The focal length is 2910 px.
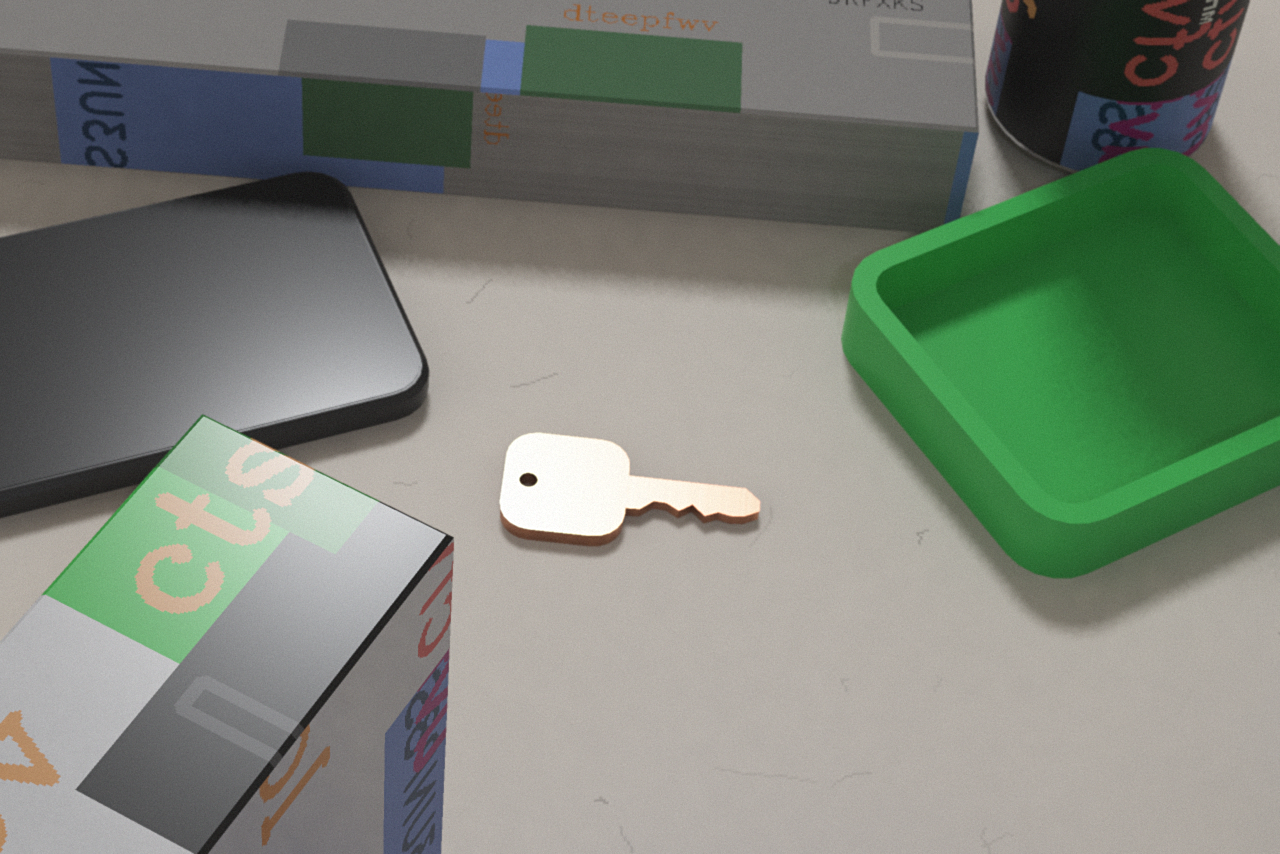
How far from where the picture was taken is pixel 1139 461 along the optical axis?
0.60 meters

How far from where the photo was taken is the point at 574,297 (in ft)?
2.05

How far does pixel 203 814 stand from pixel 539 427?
0.26 m

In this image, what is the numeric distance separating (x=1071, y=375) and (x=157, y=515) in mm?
291

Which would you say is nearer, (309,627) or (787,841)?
(309,627)

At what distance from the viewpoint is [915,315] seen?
62.4 cm

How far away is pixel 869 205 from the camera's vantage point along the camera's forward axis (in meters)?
0.64

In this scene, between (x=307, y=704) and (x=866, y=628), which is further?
(x=866, y=628)

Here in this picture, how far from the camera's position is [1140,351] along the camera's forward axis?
0.62 metres

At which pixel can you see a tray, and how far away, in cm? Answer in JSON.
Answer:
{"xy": [1084, 358], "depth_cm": 62.0}

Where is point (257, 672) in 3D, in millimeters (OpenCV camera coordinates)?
(-47, 30, 356)

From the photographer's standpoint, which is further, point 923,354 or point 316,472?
point 923,354

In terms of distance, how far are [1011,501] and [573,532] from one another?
0.09 meters

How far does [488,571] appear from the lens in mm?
575

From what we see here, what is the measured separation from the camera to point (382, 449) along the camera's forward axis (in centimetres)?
59.3

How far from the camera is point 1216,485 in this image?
0.59 meters

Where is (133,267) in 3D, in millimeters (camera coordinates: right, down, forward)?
(-106, -33, 609)

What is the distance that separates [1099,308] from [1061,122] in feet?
0.15
